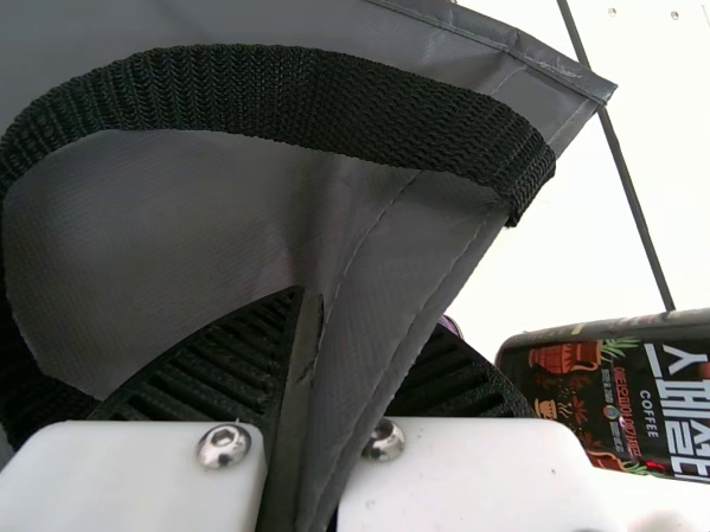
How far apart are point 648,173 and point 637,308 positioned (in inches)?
6.63

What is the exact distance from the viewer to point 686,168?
563mm

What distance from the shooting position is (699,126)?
0.593 metres

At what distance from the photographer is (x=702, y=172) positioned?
57.5cm

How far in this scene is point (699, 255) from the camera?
542mm

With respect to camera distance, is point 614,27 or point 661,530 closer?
point 661,530

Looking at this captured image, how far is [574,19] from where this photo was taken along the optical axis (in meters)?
0.528

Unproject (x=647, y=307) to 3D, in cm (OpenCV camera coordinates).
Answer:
(31.5, 4.5, 48.9)

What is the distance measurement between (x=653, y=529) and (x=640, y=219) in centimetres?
31.4

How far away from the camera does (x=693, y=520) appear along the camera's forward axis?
459mm

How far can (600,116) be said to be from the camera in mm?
516

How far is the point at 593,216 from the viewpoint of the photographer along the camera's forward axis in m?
0.481

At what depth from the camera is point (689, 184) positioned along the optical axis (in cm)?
56.0

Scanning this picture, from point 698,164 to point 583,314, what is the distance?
306 mm

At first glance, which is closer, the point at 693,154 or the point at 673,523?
the point at 673,523

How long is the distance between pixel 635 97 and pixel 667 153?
3.11 inches

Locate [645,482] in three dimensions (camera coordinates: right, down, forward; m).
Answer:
(0.281, 0.210, 0.442)

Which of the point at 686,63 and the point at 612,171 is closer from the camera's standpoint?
the point at 612,171

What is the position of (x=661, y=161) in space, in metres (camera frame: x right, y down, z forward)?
(0.370, -0.126, 0.545)

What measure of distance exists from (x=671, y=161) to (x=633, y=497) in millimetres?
388

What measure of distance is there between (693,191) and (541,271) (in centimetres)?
29.0
